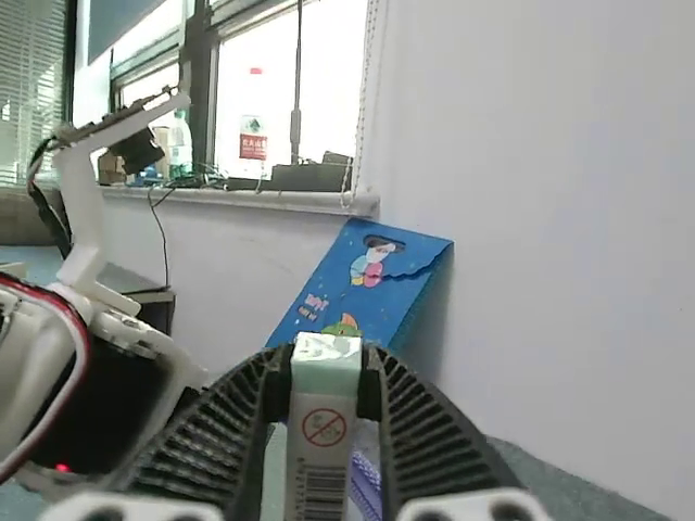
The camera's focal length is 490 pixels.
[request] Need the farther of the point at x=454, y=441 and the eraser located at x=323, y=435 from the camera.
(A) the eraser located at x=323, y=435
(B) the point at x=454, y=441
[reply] (A)
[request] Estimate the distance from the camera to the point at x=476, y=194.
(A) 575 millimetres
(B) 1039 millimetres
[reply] (A)
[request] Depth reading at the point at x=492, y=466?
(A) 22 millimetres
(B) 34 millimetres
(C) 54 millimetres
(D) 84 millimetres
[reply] (D)
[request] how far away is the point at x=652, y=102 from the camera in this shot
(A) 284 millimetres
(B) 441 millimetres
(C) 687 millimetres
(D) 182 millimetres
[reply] (B)
